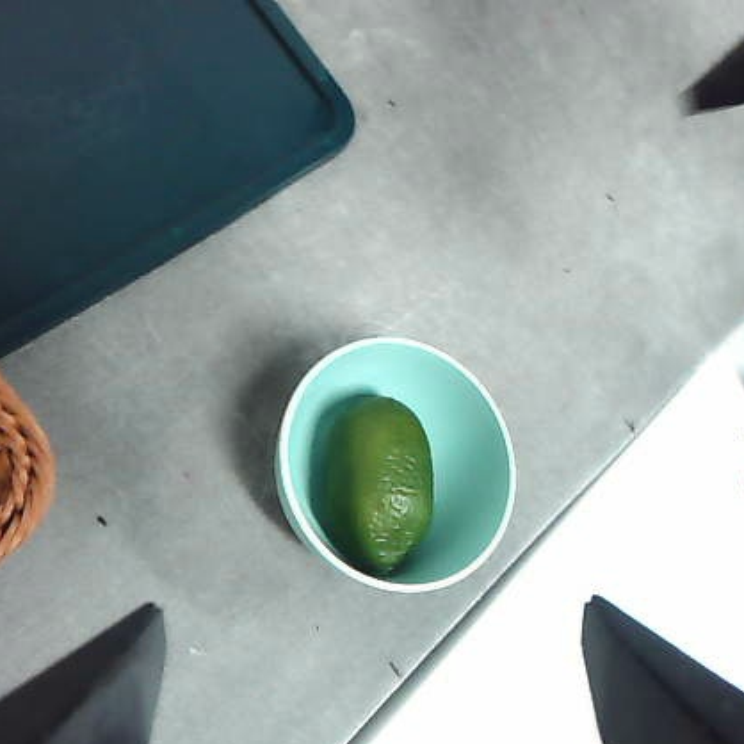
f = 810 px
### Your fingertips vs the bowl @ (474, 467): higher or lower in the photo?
lower

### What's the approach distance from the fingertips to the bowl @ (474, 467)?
0.272m

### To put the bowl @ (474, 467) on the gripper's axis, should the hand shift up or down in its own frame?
down

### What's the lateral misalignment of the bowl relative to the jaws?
right: 0.049m

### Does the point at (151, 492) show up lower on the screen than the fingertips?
no

